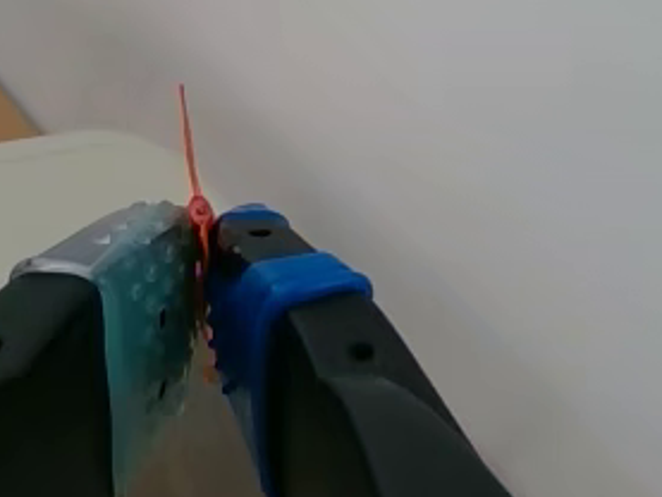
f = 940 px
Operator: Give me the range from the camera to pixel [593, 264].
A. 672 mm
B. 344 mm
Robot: A
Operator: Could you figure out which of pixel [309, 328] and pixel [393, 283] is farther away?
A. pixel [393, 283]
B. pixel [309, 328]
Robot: A
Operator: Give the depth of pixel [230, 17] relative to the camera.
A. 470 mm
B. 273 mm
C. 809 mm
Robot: C
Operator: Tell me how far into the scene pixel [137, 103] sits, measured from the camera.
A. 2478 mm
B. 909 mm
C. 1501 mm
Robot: B
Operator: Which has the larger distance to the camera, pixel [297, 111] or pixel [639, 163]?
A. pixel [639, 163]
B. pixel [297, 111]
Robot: B
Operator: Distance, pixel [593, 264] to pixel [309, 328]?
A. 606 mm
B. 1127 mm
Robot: A
